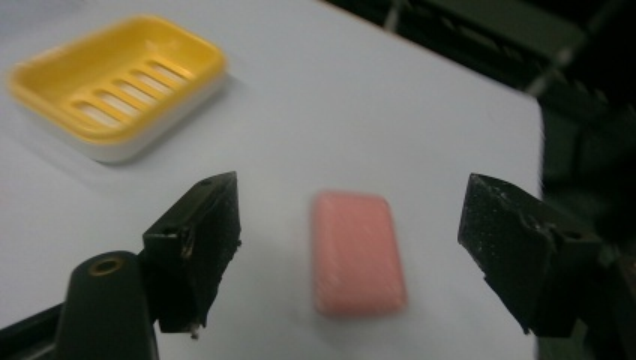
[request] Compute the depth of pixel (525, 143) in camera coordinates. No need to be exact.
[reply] 14 inches
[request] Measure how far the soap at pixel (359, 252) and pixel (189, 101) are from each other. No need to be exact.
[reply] 7 inches
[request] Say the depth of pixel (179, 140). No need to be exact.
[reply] 10 inches
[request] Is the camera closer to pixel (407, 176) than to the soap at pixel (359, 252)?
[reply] No
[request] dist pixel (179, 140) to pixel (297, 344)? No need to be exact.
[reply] 7 inches
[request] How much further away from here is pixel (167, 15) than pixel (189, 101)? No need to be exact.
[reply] 4 inches
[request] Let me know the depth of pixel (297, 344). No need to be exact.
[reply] 7 inches
